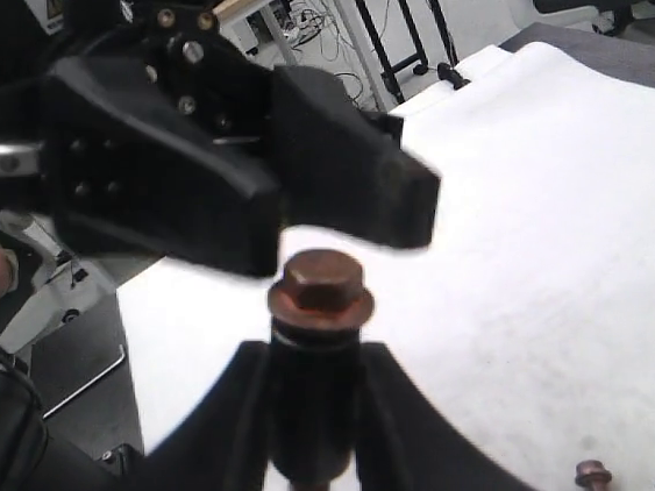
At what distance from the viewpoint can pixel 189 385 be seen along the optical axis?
0.558 meters

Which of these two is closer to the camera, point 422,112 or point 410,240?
point 410,240

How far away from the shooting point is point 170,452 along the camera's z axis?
7.7 centimetres

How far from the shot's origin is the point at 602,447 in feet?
1.165

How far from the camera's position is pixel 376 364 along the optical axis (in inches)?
4.16

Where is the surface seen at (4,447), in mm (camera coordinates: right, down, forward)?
(-220, 137, 392)

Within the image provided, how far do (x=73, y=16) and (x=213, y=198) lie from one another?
10.1cm

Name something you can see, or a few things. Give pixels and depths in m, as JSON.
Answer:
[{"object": "copper bolt", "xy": [318, 290], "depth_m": 0.102}, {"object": "black sleeve", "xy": [313, 406], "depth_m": 0.107}]

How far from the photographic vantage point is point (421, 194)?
5.28 inches

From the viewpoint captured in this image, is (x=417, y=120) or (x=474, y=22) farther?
(x=474, y=22)

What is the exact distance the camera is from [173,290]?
689 millimetres

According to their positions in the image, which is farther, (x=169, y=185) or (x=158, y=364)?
(x=158, y=364)

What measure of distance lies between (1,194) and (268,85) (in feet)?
0.281

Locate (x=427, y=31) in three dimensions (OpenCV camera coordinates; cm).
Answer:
(45.4, -96.9, 258.1)

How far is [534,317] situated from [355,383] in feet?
1.209

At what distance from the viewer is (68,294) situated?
7.059ft

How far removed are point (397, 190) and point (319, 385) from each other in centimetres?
5.5

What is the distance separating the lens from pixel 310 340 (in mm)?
102
